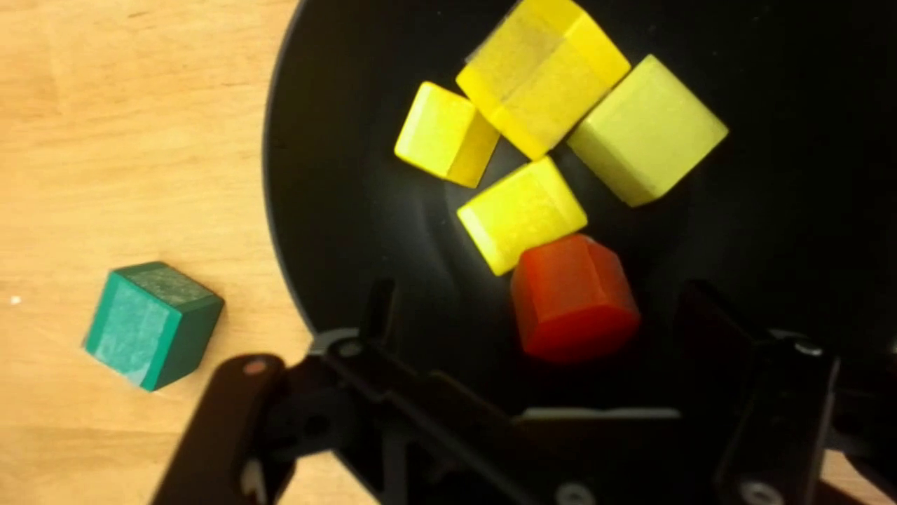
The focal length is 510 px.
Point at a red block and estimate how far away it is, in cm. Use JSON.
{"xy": [574, 302], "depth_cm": 15.0}
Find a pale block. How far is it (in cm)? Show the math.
Pixel: (652, 132)
Edge pixels: (602, 179), (691, 91)
Apparent span = √((691 - 602)² + (179 - 91)²) = 125 px
Real span ≈ 3.8 cm
Depth = focal length · real span / apparent span = 510 · 3.8 / 125 = 15.5 cm
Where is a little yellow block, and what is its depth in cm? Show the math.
Pixel: (438, 132)
Edge pixels: (407, 117), (491, 155)
Apparent span = √((491 - 407)² + (155 - 117)²) = 92 px
Real span ≈ 3.4 cm
Depth = focal length · real span / apparent span = 510 · 3.4 / 92 = 18.8 cm
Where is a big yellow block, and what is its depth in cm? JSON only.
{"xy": [542, 78], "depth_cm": 15.7}
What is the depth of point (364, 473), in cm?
10.7
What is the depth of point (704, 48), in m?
0.168
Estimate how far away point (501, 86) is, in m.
0.158
